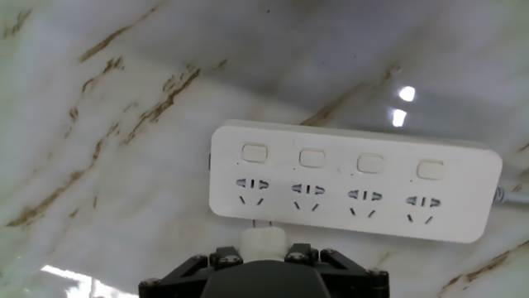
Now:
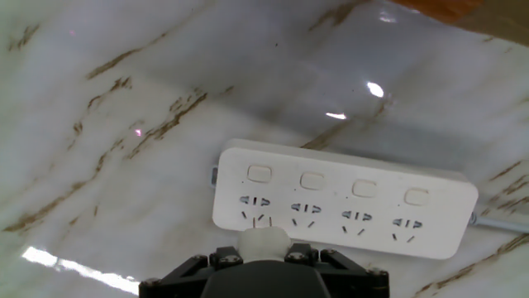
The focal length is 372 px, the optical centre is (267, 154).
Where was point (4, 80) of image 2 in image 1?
[2, 69]
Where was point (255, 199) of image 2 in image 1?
[253, 181]
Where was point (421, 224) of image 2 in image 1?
[439, 202]
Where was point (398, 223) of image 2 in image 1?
[413, 202]
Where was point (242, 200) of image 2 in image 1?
[239, 184]
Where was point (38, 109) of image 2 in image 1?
[34, 97]
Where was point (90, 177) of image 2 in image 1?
[88, 166]
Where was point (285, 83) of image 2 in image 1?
[280, 54]
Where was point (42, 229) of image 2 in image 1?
[43, 223]
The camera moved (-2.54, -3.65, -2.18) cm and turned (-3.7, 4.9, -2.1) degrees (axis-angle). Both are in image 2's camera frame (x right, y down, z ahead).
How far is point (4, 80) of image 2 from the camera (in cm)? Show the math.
In image 1: (2, 69)
Lens distortion: small
With the camera's turn undone = (2, 69) rotated by (3.7, -4.9, 2.1) degrees = (-51, 25)
Disparity in x = -51 - 4 = -55 px
Pixels from centre = -51 - 267 = -318 px
Depth = (focal length × move right - pixels from centre × move ahead) / disparity = (372 × (-2.54) - (-318) × (-2.18)) / (-55) = (-944.88 - 693.24) / (-55) = -1638.12 / (-55) = 29.8 cm
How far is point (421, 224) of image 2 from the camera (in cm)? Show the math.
In image 1: (439, 202)
Lens distortion: small
With the camera's turn undone = (439, 202) rotated by (3.7, -4.9, 2.1) degrees = (399, 182)
Disparity in y = 182 - 224 = -42 px
Pixels from centre = 182 - 154 = 28 px
Depth = (focal length × move down - pixels from centre × move ahead) / disparity = (372 × (-3.65) - 28 × (-2.18)) / (-42) = (-1357.8 - (-61.04)) / (-42) = -1296.76 / (-42) = 30.9 cm
